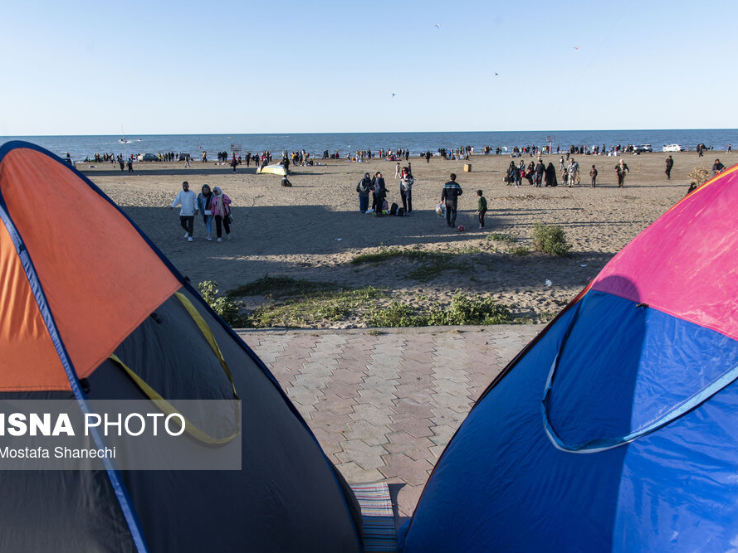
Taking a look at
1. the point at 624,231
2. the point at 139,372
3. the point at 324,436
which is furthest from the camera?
the point at 624,231

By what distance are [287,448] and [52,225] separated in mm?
1722

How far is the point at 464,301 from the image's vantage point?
8.72 metres

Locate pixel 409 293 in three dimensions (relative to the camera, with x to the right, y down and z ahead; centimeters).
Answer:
(77, 31, 1039)

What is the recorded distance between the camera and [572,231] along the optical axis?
54.1 ft

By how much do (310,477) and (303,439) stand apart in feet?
0.89

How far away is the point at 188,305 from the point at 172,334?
16.4 inches

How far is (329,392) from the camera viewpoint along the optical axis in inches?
238

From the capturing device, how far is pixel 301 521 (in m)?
2.94

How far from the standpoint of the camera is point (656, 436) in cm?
261

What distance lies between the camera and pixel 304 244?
16102 millimetres

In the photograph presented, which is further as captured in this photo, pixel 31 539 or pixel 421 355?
pixel 421 355

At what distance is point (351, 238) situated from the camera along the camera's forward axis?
16.6 meters

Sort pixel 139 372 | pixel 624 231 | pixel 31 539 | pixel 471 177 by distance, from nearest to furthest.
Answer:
1. pixel 31 539
2. pixel 139 372
3. pixel 624 231
4. pixel 471 177

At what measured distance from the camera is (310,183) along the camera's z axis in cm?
3421

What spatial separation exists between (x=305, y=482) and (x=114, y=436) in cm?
126

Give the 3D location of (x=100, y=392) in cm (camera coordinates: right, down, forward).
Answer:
(-113, 49, 230)

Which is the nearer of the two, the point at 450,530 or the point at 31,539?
the point at 31,539

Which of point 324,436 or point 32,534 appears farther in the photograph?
point 324,436

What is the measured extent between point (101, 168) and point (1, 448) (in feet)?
180

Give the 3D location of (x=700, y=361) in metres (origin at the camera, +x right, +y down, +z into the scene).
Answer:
(1.60, 0.41, 2.67)

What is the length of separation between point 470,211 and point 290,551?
1931cm

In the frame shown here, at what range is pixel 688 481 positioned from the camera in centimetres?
240
